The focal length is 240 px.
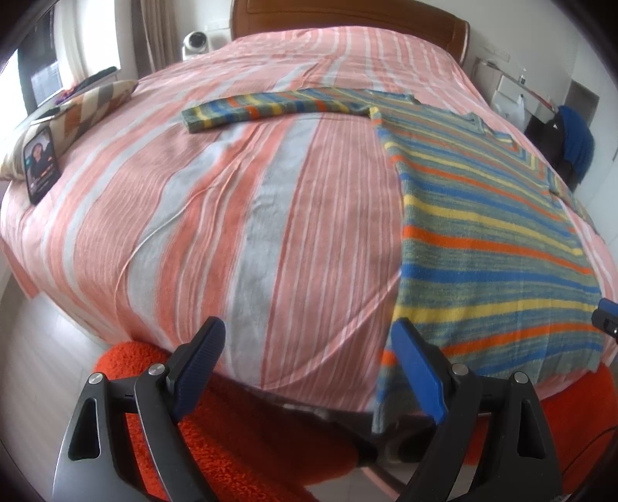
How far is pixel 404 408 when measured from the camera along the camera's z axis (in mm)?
133

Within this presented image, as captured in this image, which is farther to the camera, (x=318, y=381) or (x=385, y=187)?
(x=385, y=187)

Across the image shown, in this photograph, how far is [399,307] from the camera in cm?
13.8

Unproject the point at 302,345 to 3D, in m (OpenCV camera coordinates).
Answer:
(-0.003, 0.054, 0.139)

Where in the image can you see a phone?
(40, 165)

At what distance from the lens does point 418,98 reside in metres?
0.406

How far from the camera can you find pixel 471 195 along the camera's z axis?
18.7cm

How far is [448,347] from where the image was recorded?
0.128 metres

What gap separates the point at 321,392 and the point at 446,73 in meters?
1.670

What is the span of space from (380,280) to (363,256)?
1.9 centimetres

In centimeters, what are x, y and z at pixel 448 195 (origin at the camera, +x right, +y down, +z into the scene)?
(12.8, -5.4, 18.3)

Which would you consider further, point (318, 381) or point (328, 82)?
point (328, 82)

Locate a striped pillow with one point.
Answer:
(89, 108)

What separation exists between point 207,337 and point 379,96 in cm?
46.1

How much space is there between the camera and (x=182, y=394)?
0.060 m

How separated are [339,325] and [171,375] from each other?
99 millimetres

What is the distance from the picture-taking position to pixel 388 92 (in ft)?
1.267

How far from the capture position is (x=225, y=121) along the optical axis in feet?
0.775

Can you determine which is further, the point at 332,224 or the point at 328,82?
the point at 328,82
